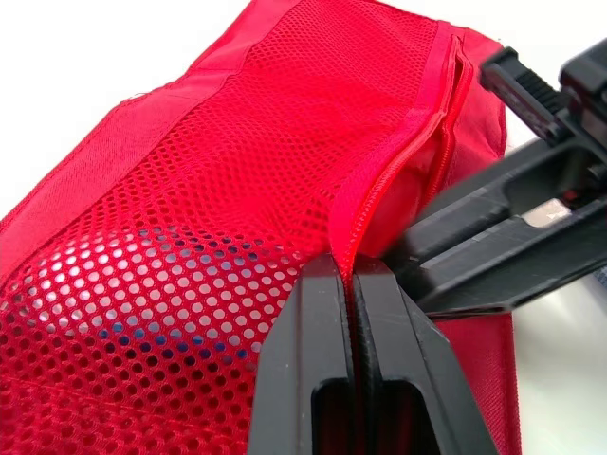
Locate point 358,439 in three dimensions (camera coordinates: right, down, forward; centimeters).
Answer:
(0.9, 3.5, 6.2)

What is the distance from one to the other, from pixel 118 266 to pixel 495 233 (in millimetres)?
102

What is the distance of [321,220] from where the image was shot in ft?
0.363

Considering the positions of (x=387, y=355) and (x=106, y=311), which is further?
(x=106, y=311)

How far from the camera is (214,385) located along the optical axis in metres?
0.086

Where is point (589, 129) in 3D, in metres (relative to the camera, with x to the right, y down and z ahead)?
(0.078, -0.027, 0.102)

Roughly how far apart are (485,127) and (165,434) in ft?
0.549

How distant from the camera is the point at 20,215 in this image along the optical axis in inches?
5.23

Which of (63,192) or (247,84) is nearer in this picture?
(63,192)

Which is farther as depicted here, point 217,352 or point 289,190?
point 289,190

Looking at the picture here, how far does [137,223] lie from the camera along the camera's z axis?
0.367ft

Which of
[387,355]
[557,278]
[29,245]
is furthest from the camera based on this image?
[29,245]

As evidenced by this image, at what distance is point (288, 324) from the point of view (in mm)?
66

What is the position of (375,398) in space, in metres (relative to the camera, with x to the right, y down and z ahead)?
(0.011, 0.028, 0.060)

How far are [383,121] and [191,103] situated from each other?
0.260ft

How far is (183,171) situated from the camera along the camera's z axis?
5.02 inches

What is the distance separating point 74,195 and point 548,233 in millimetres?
145

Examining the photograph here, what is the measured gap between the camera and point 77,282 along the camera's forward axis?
100mm

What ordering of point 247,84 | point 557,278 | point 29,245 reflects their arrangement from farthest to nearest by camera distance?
1. point 247,84
2. point 29,245
3. point 557,278

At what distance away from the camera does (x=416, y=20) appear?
0.212 m

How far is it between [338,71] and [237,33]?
0.226 feet

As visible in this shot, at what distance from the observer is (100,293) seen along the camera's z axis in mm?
98
